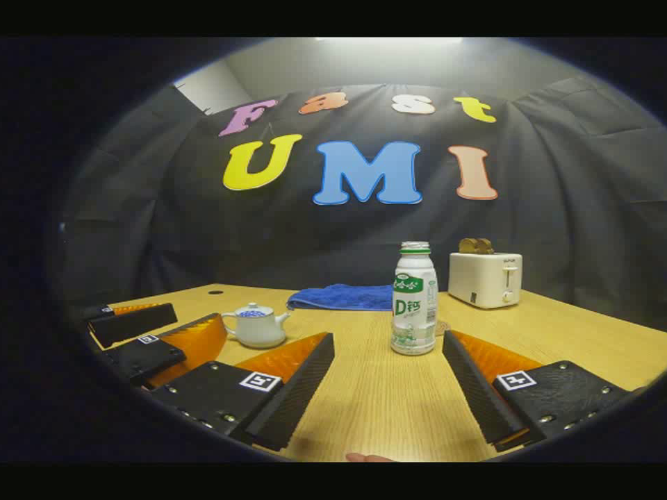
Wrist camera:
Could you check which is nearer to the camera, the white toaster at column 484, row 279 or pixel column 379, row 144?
white toaster at column 484, row 279
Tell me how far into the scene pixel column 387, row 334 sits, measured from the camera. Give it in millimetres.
337
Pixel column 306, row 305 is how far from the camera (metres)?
0.497
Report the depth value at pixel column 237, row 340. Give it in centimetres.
30.0
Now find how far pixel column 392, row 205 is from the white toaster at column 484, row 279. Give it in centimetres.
37.9
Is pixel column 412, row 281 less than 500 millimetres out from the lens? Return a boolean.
true
